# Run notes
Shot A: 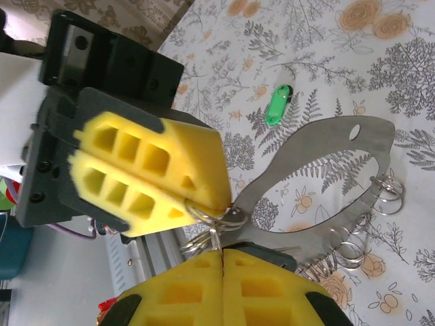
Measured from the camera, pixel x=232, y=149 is 0.335 metres away.
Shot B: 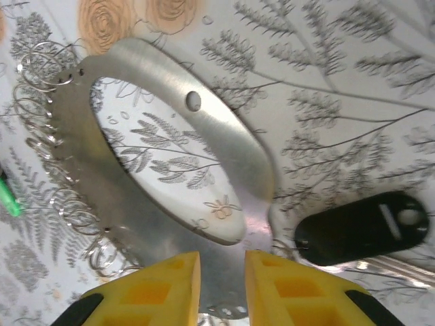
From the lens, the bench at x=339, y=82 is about 0.093 metres away.
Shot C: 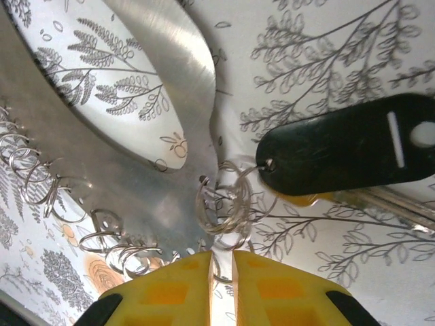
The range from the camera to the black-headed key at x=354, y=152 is 0.071 metres.
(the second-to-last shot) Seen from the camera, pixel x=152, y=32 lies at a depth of 0.122 metres.
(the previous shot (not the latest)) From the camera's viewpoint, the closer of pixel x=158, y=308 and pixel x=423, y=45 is pixel x=158, y=308.
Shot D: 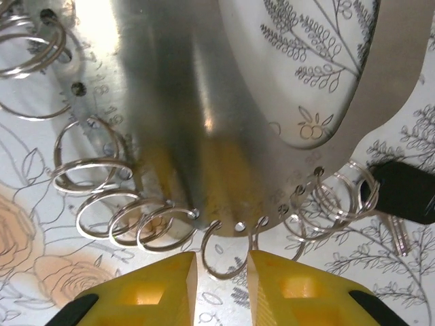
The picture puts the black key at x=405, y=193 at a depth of 0.111 metres.
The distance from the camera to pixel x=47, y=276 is 0.101 metres.
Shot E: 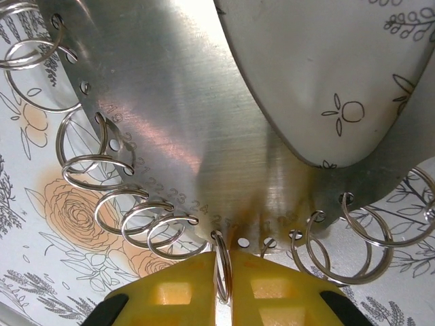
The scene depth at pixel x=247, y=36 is 0.068 metres.
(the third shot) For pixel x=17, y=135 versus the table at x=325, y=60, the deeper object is pixel x=17, y=135.
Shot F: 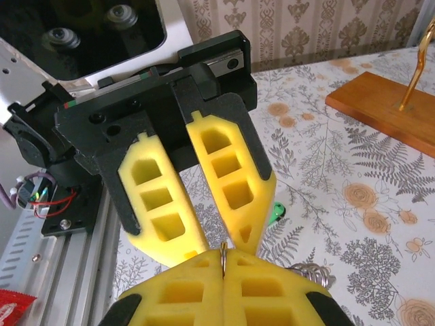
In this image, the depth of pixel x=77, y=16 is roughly 0.080 metres.
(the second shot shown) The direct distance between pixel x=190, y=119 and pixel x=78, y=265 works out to 0.158 metres.
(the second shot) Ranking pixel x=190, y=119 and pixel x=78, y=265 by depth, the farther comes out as pixel x=78, y=265.
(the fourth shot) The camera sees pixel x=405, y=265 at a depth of 0.130 metres.
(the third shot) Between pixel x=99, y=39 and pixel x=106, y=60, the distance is 0.008 metres.
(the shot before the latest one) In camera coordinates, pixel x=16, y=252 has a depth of 0.138 metres.
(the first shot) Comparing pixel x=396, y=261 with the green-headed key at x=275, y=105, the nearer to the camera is pixel x=396, y=261.
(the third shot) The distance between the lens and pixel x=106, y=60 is 0.102 metres.
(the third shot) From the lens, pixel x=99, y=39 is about 0.100 metres away.
